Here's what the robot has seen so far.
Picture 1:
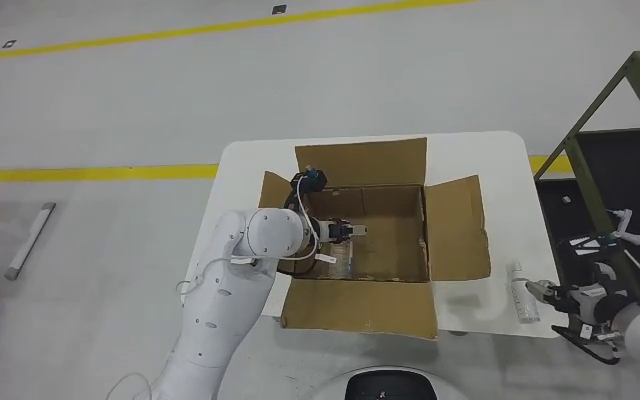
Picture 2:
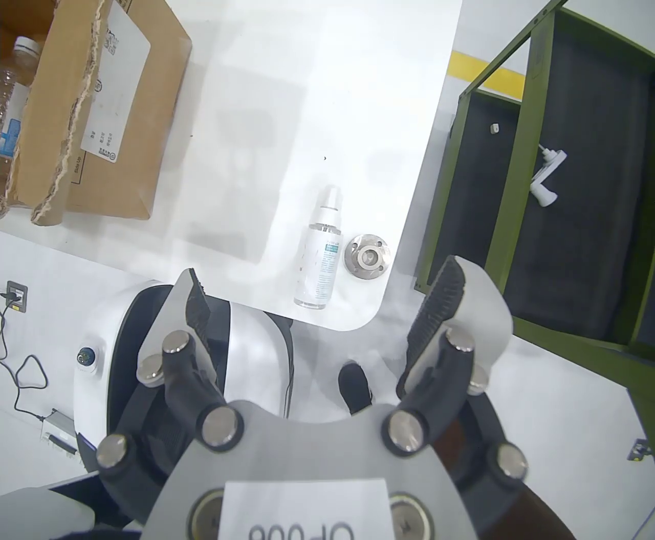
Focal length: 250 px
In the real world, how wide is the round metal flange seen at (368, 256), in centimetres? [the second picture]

around 5.8 centimeters

